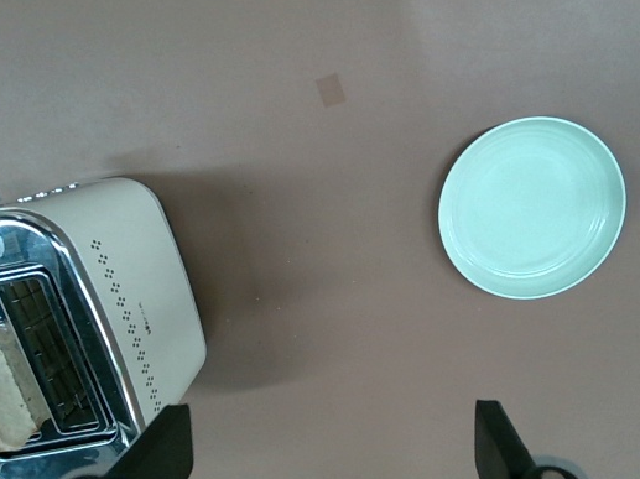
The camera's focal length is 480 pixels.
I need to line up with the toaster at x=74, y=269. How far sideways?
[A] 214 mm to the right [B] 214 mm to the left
B

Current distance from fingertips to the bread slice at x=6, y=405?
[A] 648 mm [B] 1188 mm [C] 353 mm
C

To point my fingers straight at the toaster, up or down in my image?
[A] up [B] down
A

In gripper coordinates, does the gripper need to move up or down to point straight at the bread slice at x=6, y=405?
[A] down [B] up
A

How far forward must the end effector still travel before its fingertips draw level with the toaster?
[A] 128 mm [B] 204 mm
B

